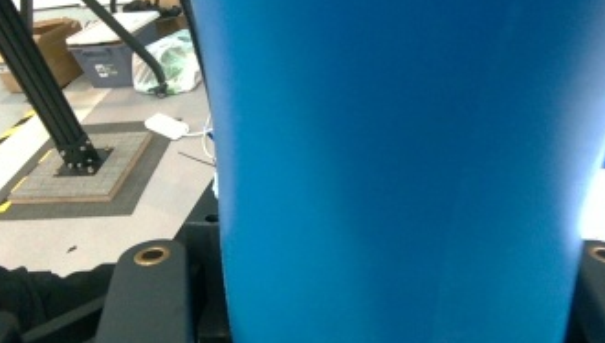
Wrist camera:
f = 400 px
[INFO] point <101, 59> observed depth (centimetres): 231.9
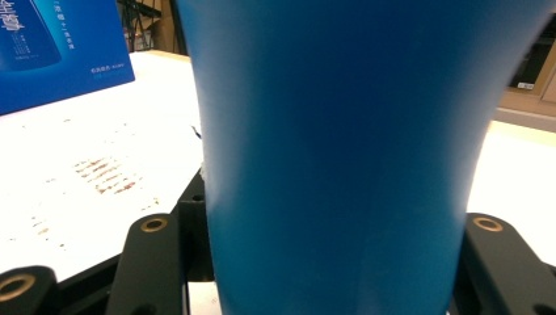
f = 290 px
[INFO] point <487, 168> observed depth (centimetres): 22.7
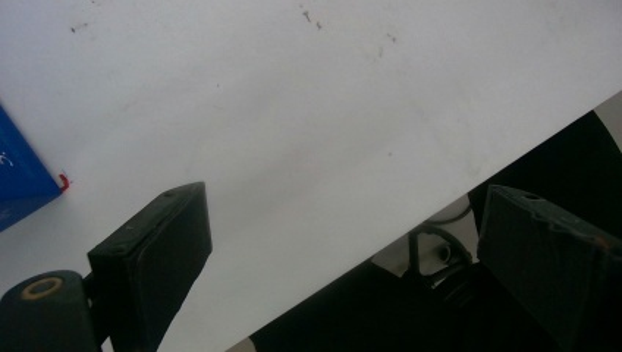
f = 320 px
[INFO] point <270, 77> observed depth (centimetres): 20.7
